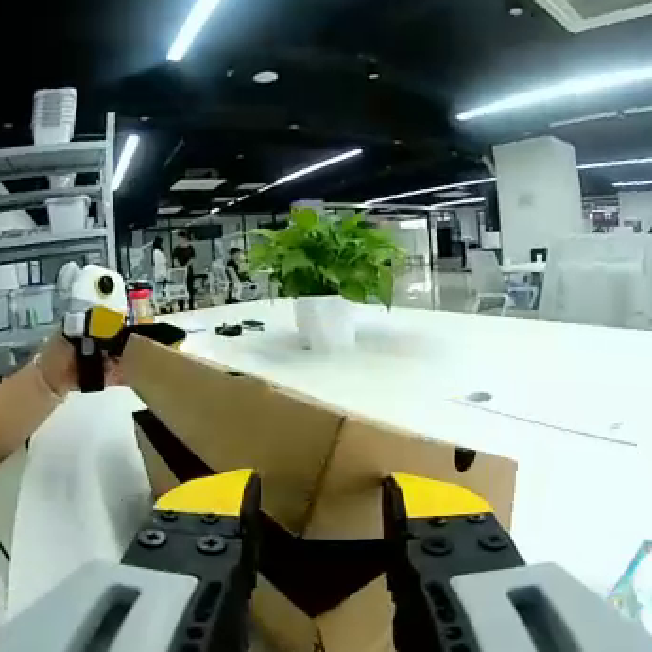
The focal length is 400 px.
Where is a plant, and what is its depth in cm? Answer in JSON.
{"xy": [326, 256], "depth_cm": 85.1}
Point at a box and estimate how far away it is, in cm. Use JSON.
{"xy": [322, 460], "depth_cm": 10.9}
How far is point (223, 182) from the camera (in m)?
5.255
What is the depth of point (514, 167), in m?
4.839
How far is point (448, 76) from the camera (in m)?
3.041
